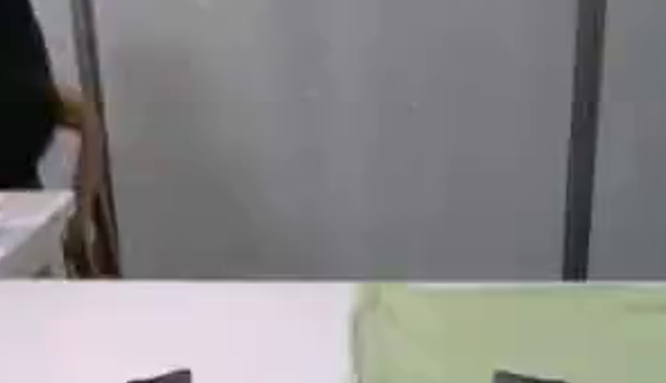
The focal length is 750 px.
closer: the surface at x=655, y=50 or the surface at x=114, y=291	surface at x=114, y=291
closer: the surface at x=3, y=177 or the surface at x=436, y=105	surface at x=3, y=177
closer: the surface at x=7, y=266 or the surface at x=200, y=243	surface at x=7, y=266
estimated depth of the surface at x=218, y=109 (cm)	192
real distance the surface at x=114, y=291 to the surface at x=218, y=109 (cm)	128
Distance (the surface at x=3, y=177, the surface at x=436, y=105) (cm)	112
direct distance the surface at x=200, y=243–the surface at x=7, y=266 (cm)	123
